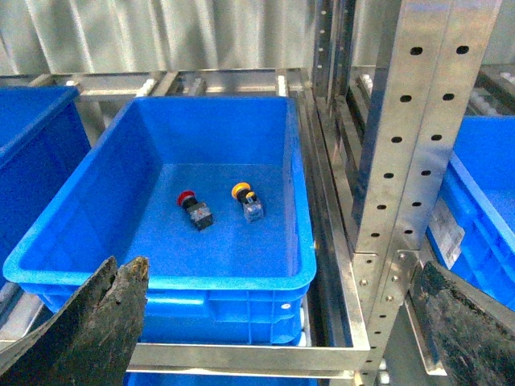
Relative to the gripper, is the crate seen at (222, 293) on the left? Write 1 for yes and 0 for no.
1
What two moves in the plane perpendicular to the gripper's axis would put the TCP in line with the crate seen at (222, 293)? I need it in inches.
left by 1.8 in, down by 7.3 in
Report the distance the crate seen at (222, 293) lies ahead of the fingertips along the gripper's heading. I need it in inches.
6.4 in
